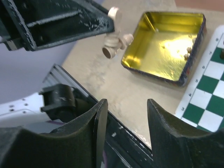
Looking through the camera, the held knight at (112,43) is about 16cm away.
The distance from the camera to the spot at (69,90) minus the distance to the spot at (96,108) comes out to 30cm.
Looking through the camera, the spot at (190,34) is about 37cm away.
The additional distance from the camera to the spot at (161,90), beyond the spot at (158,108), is 27cm.
